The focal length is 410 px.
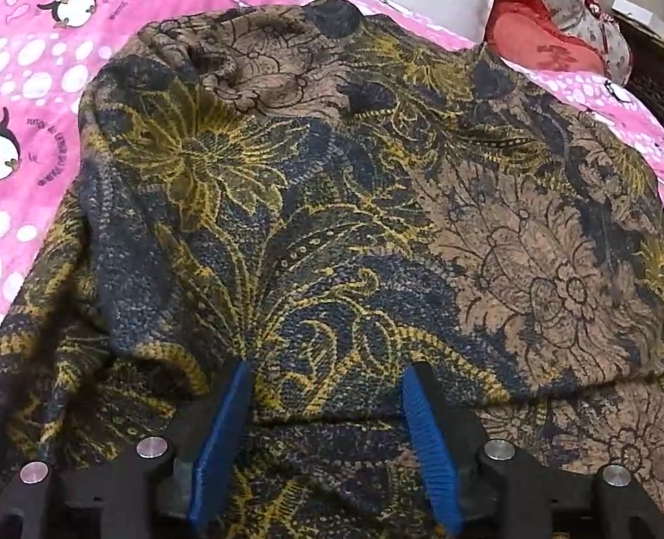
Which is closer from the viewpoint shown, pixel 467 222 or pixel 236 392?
pixel 236 392

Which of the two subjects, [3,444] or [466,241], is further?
[466,241]

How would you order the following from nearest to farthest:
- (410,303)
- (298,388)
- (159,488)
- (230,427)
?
1. (159,488)
2. (230,427)
3. (298,388)
4. (410,303)

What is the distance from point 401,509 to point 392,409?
31mm

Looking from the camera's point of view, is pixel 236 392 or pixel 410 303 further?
pixel 410 303

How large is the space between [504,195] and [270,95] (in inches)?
5.52

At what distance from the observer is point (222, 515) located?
86 mm

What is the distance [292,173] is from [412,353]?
0.299 feet

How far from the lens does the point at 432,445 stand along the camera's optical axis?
8.7cm

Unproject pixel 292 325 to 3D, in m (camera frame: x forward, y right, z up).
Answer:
(0.132, -0.013, -0.018)

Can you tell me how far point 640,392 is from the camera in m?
0.153

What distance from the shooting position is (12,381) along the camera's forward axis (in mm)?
75

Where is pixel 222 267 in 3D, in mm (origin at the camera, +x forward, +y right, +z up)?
(134, -37, 1)

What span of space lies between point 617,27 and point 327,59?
48.89 inches

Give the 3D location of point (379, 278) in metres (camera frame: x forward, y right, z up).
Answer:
(0.154, 0.018, -0.003)

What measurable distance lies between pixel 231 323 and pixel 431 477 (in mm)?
75

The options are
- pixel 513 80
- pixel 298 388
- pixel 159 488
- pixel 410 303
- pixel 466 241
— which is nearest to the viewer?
pixel 159 488

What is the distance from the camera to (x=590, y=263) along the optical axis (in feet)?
0.666

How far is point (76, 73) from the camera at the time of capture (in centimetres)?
18.6

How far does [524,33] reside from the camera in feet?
2.461

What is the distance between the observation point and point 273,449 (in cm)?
10.1

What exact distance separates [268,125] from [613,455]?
0.216m

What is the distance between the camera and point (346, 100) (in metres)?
0.209
